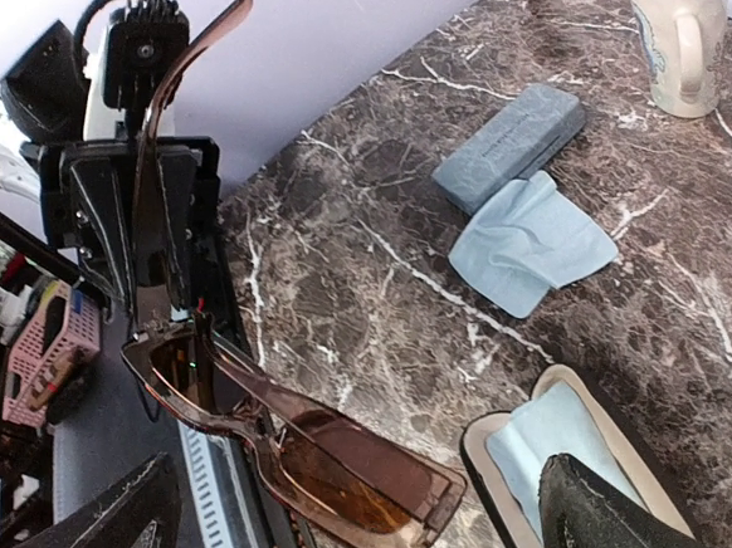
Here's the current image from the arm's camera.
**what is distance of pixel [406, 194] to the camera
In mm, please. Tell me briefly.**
Pixel [406, 194] has a depth from the camera of 459 millimeters.

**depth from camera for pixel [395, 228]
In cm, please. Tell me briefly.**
From the lens, pixel [395, 228] is about 44.3 centimeters away.

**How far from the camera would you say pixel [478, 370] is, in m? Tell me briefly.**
The distance from the camera to pixel [478, 370] is 0.320 meters.

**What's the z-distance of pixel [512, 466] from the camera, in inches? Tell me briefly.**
Pixel [512, 466] sits 9.9 inches from the camera.

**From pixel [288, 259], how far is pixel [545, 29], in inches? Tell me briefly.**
Between pixel [288, 259] and pixel [545, 29], the distance is 18.1 inches.

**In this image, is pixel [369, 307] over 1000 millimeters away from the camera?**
Nope

